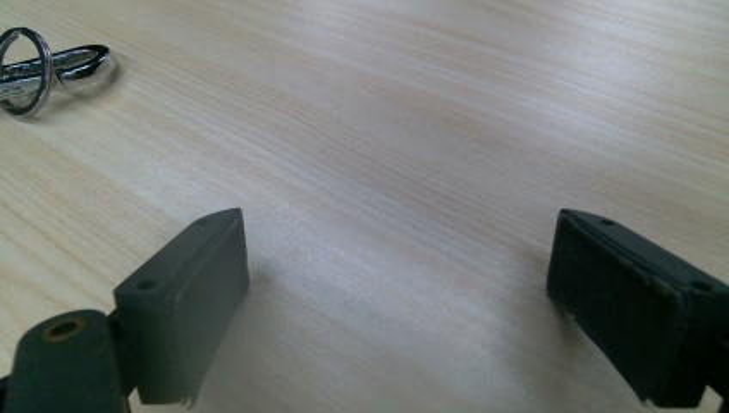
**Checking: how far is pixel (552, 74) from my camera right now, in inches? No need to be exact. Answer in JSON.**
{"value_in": 6}

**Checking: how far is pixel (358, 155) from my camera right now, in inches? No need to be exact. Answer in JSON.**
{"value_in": 5}

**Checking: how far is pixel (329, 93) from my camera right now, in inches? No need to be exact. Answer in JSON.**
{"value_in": 5}

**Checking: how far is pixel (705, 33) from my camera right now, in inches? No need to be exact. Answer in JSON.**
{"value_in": 6}

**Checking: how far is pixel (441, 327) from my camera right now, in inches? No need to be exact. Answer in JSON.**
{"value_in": 4}

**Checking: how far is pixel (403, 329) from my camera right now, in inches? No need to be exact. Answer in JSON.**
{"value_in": 4}

